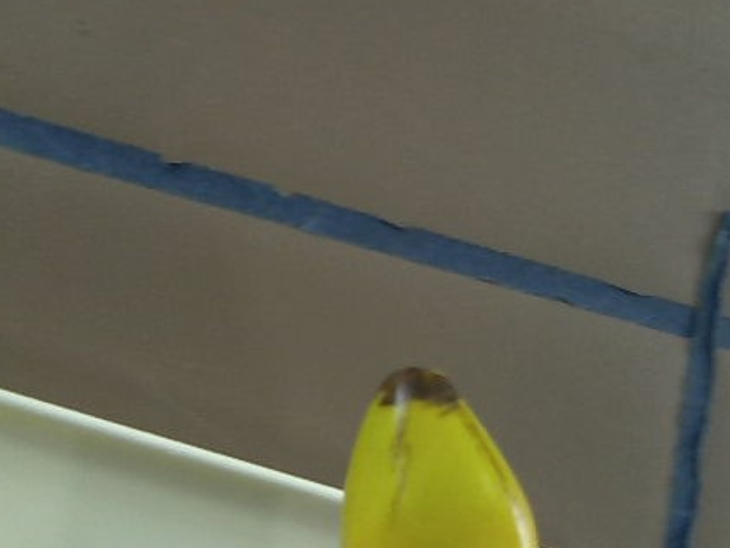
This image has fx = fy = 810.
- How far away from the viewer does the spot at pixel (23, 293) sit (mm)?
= 212
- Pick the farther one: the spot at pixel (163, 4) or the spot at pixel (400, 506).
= spot at pixel (163, 4)
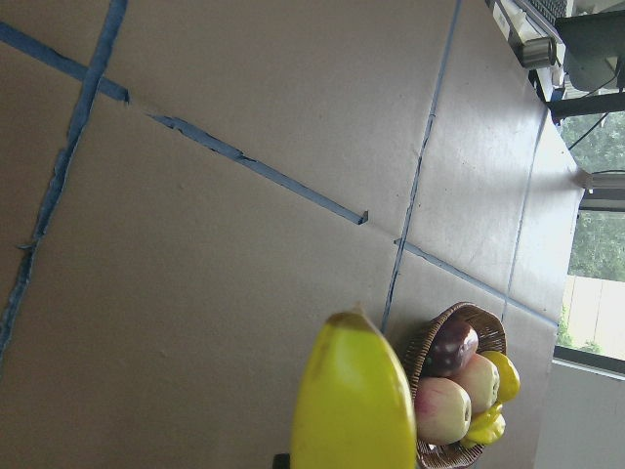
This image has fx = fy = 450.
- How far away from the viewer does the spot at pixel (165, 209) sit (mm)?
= 330
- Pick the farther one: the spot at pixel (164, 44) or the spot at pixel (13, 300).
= spot at pixel (164, 44)
